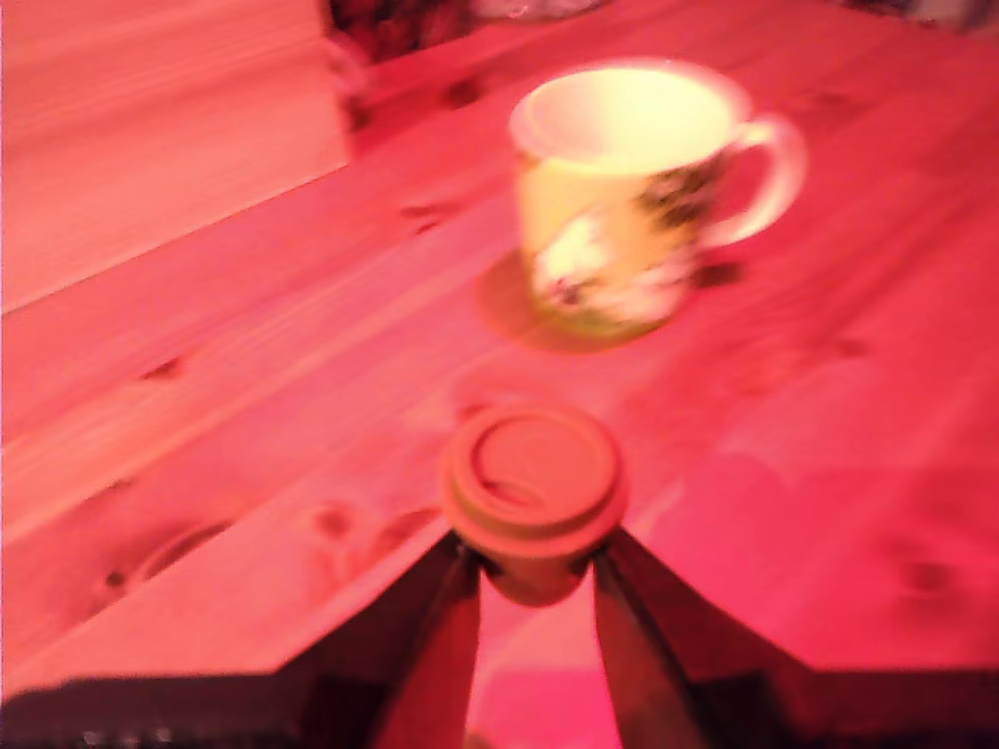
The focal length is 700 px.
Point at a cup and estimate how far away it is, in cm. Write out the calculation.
Pixel: (626, 144)
Opposite edges: (650, 62), (674, 309)
Size in pixels = sqrt((674 - 650)**2 + (309 - 62)**2) = 248 px
True size ~ 10.1 cm
Depth = focal length * true size / size in pixels = 700 * 10.1 / 248 = 28.5 cm
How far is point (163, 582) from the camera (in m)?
0.226
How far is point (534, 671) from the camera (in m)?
0.202
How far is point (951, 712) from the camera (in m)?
0.054
